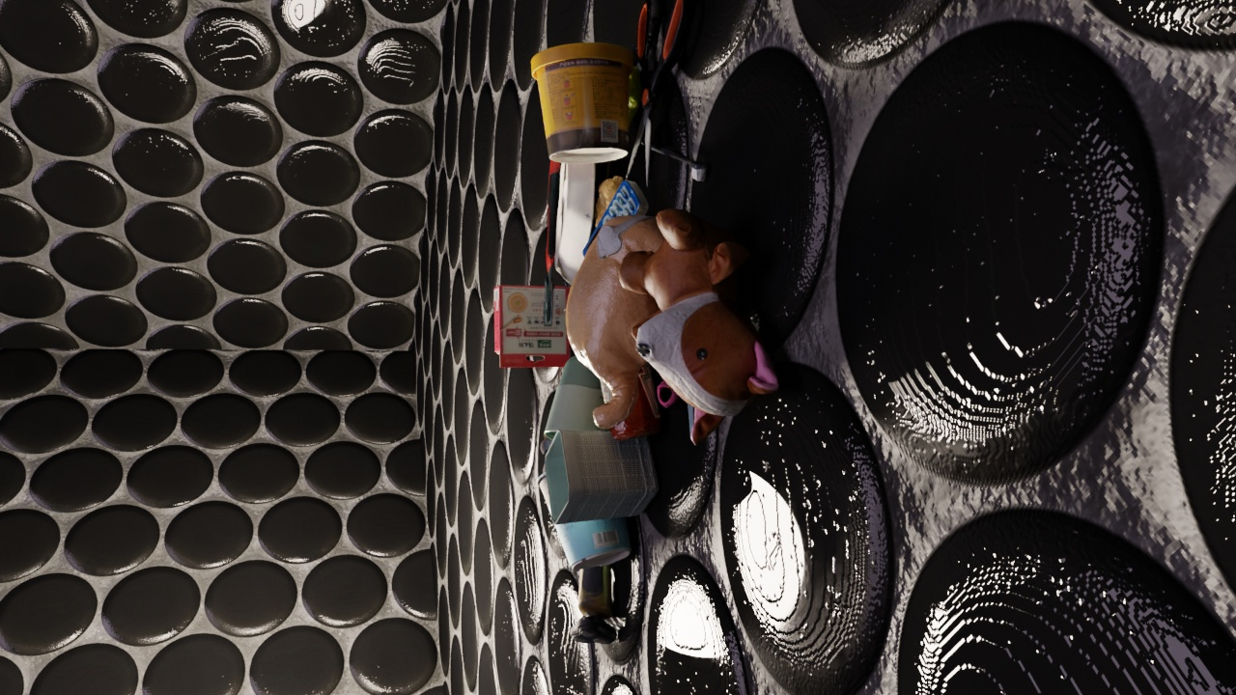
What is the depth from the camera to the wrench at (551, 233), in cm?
124.6
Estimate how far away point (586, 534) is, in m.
1.06
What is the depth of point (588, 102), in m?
0.97
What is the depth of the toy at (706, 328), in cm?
78.4
